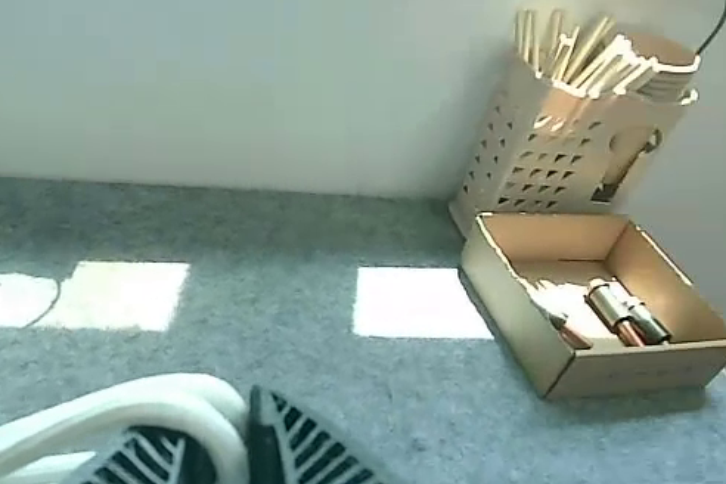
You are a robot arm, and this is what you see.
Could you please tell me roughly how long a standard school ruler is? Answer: About 30 centimetres (12 inches).
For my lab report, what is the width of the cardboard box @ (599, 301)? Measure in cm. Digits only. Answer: 17.5
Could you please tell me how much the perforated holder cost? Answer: Sorry, the photo can't show its price.
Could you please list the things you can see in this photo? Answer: I can see an open cardboard box with small metallic items inside, a perforated holder full of thin sticks, a grey surface, a pale wall, and part of the gripper.
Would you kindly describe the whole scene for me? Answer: A grey, felt-like surface meets a pale wall, with bright patches of sunlight falling across it. On the right, an open box holding a few small items sits in front of a perforated holder filled with thin sticks. Dark ribbed gripper fingers and a pale curved piece are visible along the bottom edge.
